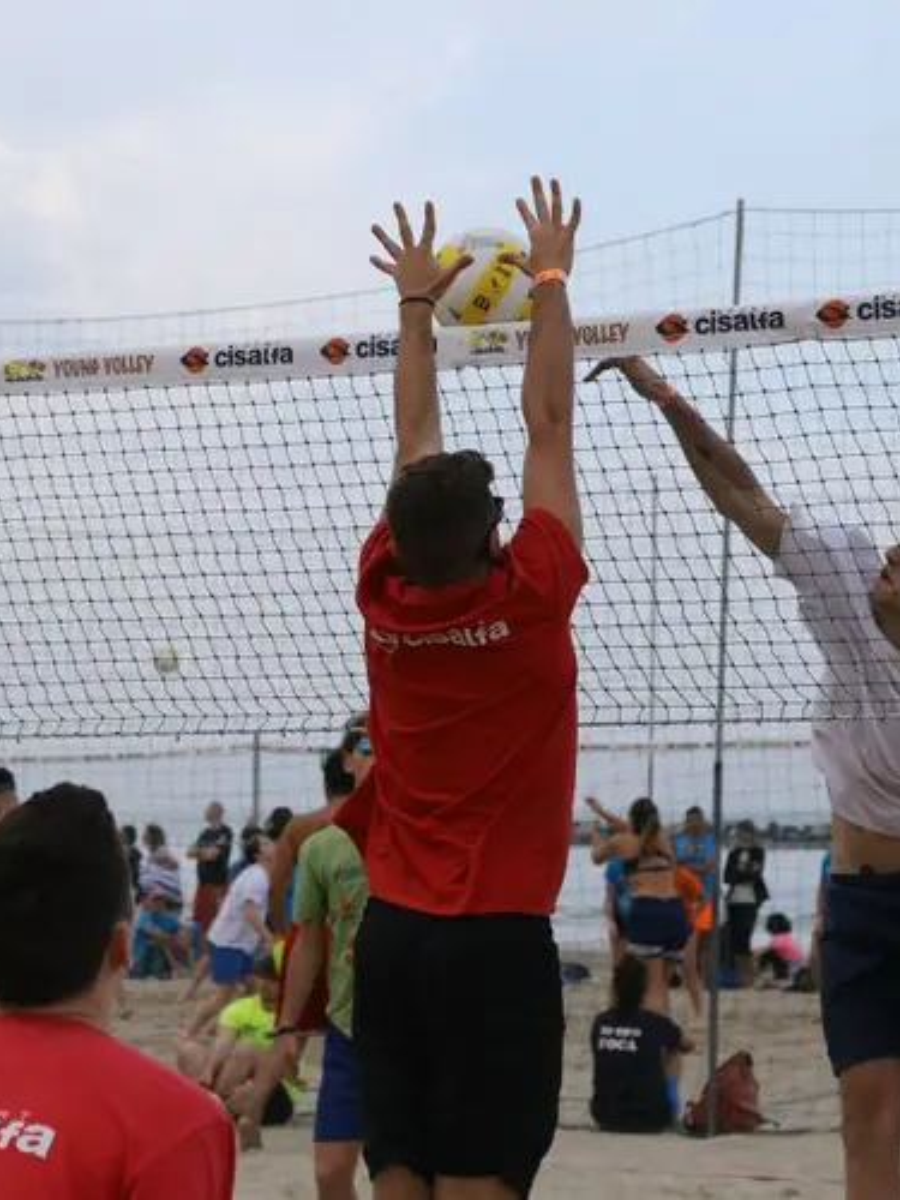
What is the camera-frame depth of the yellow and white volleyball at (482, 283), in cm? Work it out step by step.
Edges: (482, 228), (482, 325)
Physical size parallel to the image plane ≈ 28.1 cm
Size in the image = 325 - 228 = 97 px
Focal length ≈ 2230 px
Depth = focal length * physical size / size in the image = 2230 * 28.1 / 97 = 646.0 cm
